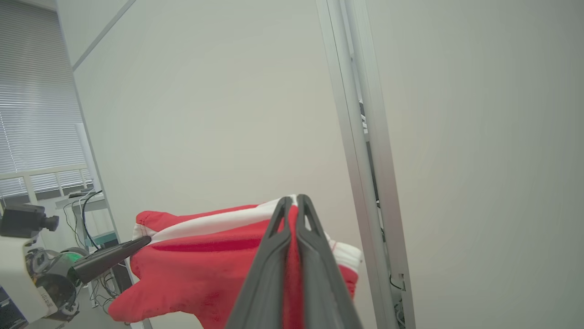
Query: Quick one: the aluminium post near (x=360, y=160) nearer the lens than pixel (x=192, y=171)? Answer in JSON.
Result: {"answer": true}
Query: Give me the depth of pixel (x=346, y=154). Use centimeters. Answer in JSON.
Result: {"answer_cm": 39.5}
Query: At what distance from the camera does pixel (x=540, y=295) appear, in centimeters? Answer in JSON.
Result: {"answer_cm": 29.4}
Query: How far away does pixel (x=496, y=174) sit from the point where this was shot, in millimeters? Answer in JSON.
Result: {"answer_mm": 301}
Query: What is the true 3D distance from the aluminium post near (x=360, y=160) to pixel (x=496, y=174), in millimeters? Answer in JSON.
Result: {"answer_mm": 187}
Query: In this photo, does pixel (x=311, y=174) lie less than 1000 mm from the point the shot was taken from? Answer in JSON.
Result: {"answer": true}
